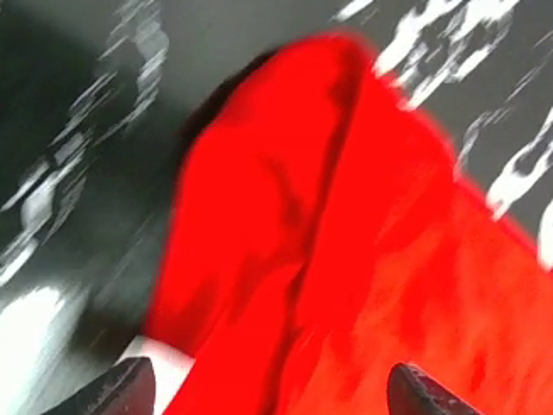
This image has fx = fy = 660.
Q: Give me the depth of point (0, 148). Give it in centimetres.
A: 19.5 centimetres
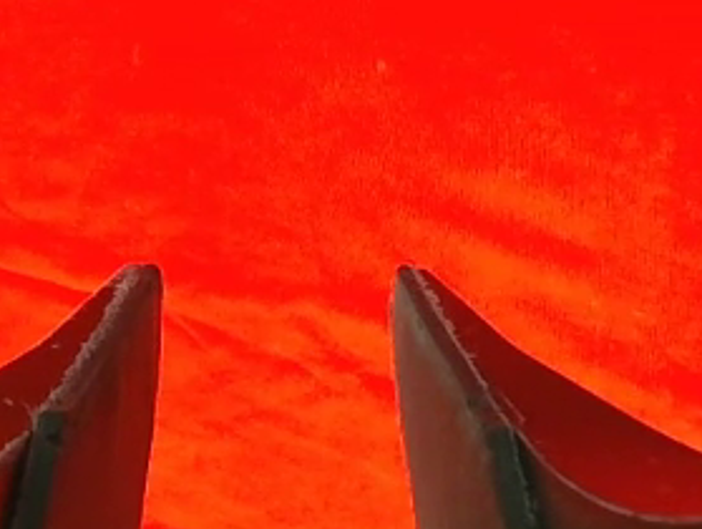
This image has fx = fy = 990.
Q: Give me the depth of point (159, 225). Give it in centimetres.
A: 28.7 centimetres
